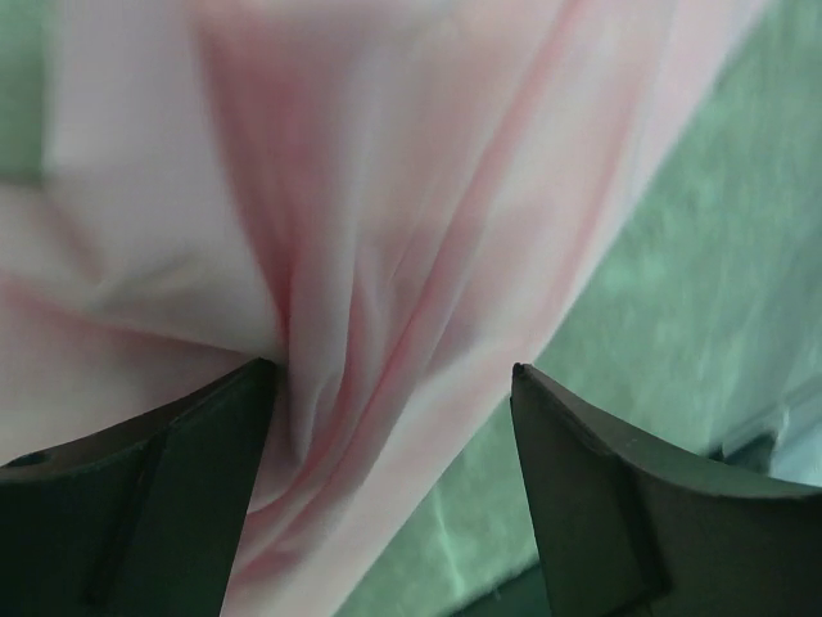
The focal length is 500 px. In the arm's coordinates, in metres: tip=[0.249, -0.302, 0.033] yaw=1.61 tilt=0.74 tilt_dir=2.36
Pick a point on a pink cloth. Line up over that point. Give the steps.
Pink cloth: pixel (373, 196)
Where the gripper would land: (358, 346)
Offset right in the picture: about 0.008 m
Offset up in the picture: about 0.048 m
Picture right, in the arm's axes = (cos(yaw), sin(yaw)) = (cos(1.61), sin(1.61)) = (-0.039, 0.999)
Picture up, in the arm's axes = (-sin(yaw), cos(yaw)) = (-0.999, -0.039)
Move = offset right * picture right + offset up * picture up = 0.008 * (-0.039, 0.999) + 0.048 * (-0.999, -0.039) = (-0.048, 0.006) m
New position = tip + move = (0.249, -0.302) + (-0.048, 0.006) = (0.201, -0.296) m
Length of the move = sqrt((-0.048)^2 + 0.006^2) = 0.048 m
Lined up already (within 0.02 m)? 0.048 >= 0.02, so no
